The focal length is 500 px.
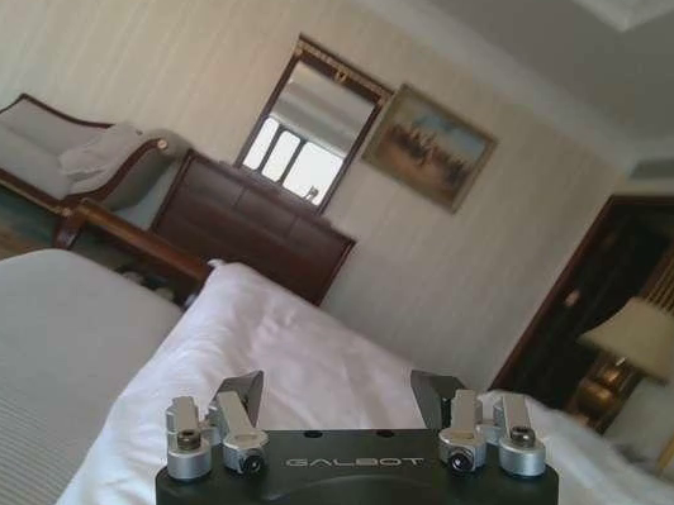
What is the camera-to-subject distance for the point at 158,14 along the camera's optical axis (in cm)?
330.1

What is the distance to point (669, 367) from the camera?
242.7cm

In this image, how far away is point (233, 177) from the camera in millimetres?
3012

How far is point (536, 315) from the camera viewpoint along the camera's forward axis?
3.790m

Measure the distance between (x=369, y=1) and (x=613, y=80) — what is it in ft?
5.362

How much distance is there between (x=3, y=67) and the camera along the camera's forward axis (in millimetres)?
3213

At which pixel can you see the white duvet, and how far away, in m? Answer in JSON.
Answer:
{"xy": [285, 355], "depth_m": 0.999}

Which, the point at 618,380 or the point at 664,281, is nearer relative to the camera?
the point at 618,380

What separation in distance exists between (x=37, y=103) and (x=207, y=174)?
1307 mm

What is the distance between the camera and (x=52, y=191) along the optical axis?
2.651m

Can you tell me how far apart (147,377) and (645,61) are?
3.100 metres

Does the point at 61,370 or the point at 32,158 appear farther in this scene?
the point at 32,158

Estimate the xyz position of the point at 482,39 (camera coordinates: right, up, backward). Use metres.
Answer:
(0.978, 1.437, -3.474)

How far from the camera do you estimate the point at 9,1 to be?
3177 mm

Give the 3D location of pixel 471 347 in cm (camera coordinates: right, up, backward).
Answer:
(102.2, -72.6, -381.5)

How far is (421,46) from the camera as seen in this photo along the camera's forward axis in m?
3.528

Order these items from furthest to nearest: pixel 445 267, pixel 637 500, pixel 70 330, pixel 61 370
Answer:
pixel 445 267, pixel 637 500, pixel 70 330, pixel 61 370

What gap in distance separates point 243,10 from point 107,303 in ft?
9.051
